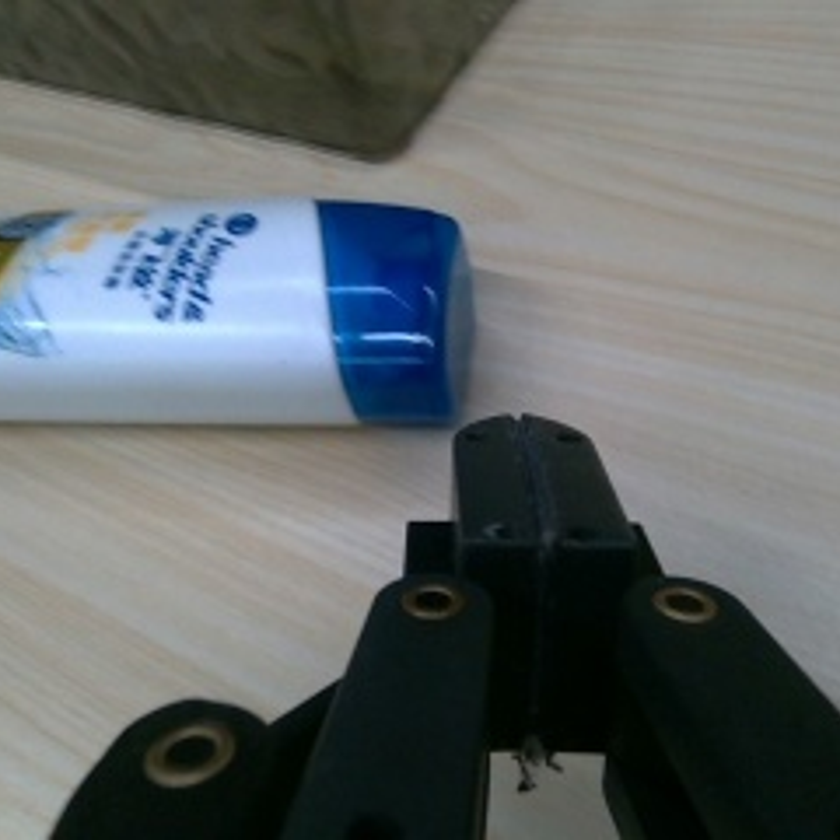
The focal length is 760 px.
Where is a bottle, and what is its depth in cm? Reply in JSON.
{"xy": [75, 313], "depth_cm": 15.6}
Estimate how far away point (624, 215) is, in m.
0.191
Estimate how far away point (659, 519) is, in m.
0.147
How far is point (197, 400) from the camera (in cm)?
15.9
